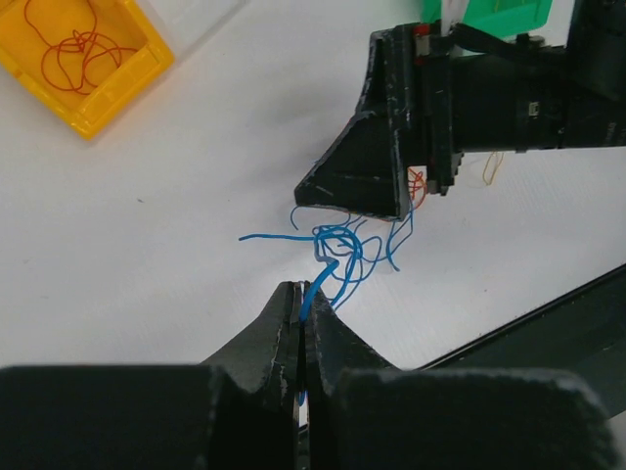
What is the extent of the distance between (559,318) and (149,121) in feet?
1.639

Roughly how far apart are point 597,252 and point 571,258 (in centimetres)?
3.3

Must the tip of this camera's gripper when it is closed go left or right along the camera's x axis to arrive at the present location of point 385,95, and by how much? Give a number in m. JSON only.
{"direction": "right", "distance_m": 0.044}

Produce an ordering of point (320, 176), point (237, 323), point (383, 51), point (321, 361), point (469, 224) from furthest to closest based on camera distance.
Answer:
point (469, 224), point (237, 323), point (320, 176), point (383, 51), point (321, 361)

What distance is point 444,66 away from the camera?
0.733ft

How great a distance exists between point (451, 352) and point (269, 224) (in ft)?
0.780

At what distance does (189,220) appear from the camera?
0.440 metres

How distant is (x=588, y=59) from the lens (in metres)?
0.187

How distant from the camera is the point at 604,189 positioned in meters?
0.487

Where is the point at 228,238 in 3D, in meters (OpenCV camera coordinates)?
(-0.091, 0.004, 0.442)

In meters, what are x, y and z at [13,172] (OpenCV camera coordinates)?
(-0.312, -0.064, 0.425)

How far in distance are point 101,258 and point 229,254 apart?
131 mm

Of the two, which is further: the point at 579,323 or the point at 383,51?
the point at 579,323

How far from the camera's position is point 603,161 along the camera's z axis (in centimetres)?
49.1

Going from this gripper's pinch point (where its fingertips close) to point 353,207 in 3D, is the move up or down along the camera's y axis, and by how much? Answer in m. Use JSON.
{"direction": "up", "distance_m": 0.037}

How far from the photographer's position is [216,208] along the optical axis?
445 mm

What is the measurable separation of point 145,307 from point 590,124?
402 mm

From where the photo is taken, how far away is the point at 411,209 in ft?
1.513

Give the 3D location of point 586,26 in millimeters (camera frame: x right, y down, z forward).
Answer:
(116, -88, 178)

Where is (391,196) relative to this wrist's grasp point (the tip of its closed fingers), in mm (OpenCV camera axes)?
(51, -43, 101)

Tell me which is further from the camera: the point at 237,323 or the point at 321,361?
the point at 237,323

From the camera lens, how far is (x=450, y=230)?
464 mm

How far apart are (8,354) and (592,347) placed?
2.029ft

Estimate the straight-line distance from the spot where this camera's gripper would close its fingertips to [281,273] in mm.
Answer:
296

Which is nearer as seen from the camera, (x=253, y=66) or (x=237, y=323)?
(x=237, y=323)

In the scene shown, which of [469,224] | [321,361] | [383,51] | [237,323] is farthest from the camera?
[469,224]

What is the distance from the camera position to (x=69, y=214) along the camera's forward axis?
16.91 inches
